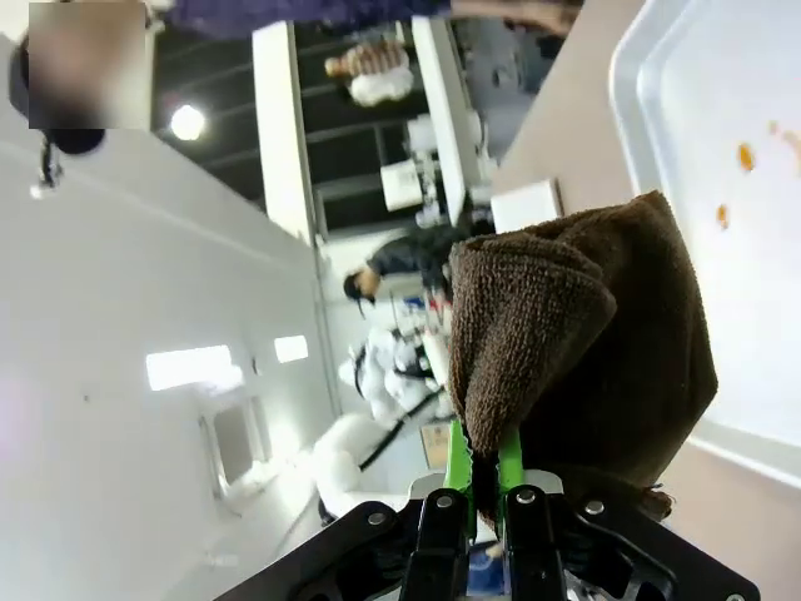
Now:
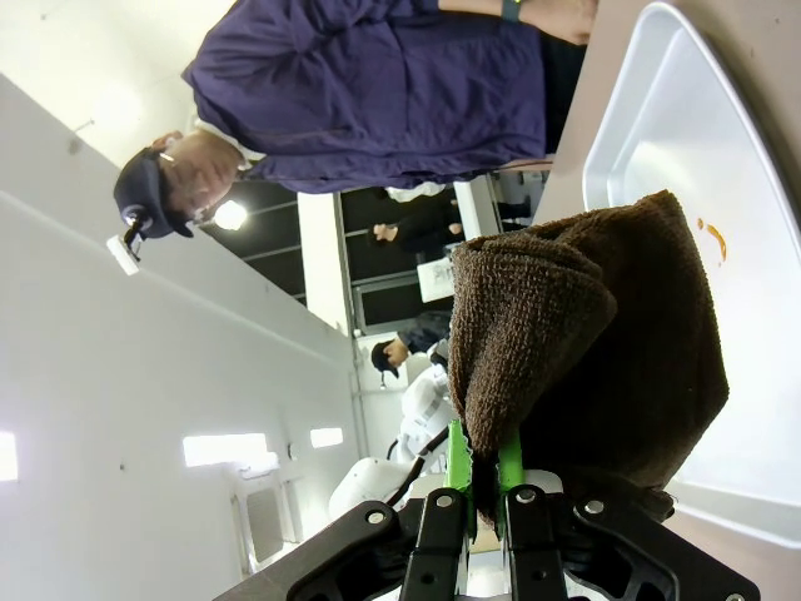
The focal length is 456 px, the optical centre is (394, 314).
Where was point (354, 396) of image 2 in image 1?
[318, 307]
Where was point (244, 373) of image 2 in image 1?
[206, 288]
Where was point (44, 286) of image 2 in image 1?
out of view
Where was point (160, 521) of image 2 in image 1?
[129, 450]
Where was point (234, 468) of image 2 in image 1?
[201, 388]
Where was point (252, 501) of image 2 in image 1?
[219, 421]
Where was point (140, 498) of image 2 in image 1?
[107, 429]
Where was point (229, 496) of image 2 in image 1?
[197, 418]
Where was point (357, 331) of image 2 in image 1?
[318, 237]
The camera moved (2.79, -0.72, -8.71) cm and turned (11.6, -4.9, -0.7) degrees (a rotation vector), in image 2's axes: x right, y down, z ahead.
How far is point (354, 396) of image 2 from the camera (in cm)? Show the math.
Match in image 1: (318, 307)
Lens distortion: small
With the camera's turn undone = (318, 307) rotated by (-11.6, 4.9, 0.7) degrees = (356, 399)
Disparity in y = 399 - 396 = 3 px, too small to triangulate
Depth: about 601.9 cm
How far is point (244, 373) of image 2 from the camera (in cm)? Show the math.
Match in image 1: (206, 288)
Lens distortion: too large to triangulate
Depth: about 328.8 cm
